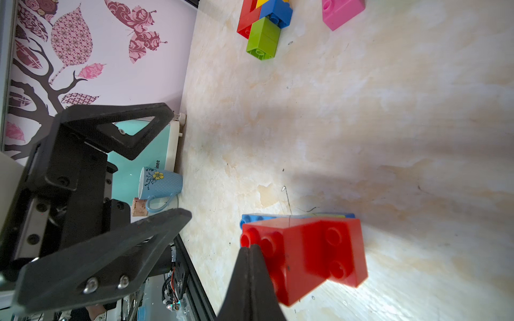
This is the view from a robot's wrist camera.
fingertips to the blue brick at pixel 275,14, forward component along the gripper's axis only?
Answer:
around 22.5 cm
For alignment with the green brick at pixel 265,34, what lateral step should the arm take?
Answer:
1.8 cm to the right
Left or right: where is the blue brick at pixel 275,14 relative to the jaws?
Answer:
right
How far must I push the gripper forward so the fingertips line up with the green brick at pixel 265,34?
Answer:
around 23.1 cm
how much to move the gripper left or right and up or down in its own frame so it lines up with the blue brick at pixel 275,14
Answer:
3.1 cm to the right, 13.6 cm up
